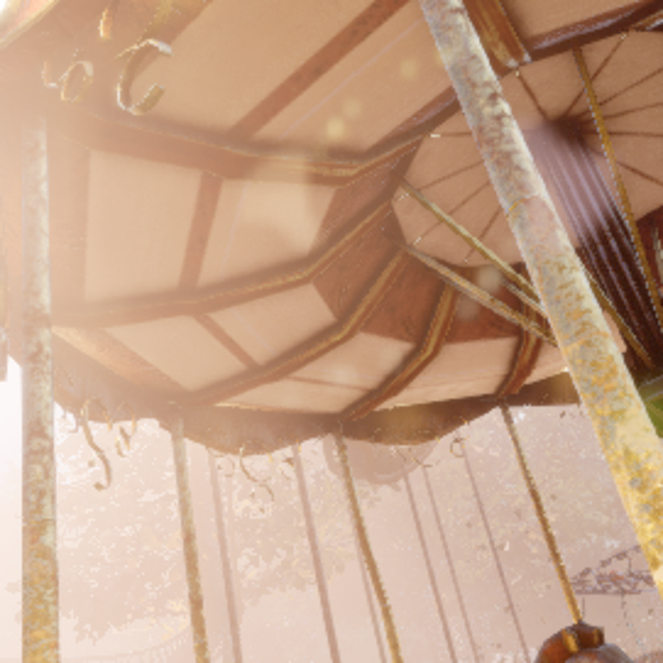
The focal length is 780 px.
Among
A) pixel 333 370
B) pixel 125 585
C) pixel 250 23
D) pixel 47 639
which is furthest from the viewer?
pixel 125 585

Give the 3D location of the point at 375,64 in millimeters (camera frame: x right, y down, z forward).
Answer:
(204, -1250, 3497)

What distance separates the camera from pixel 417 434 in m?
8.51

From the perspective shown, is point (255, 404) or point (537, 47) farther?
point (255, 404)

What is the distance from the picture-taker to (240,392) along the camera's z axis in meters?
6.58

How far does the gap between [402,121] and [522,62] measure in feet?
2.92

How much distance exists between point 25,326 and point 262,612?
3241 inches

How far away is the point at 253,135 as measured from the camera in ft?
12.3

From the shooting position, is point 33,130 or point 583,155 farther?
point 583,155

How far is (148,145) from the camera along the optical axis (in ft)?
11.9

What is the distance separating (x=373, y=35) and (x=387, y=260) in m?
2.81

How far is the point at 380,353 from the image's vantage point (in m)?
6.75

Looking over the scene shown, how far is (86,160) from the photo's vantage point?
376 centimetres

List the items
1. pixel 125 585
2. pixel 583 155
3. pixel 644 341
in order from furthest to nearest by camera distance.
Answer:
pixel 125 585 > pixel 583 155 > pixel 644 341

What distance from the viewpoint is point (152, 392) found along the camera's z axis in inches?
265

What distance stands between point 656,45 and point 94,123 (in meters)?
3.35

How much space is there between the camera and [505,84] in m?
4.54

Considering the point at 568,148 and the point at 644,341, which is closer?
the point at 644,341

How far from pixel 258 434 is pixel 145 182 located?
398 centimetres

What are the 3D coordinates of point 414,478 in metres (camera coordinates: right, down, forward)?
(8.51, 13.92, 80.99)

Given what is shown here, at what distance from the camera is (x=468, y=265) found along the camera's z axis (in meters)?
6.57

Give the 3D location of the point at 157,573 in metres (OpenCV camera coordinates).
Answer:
(-6.99, 9.59, 35.40)

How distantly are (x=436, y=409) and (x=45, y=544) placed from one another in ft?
20.9
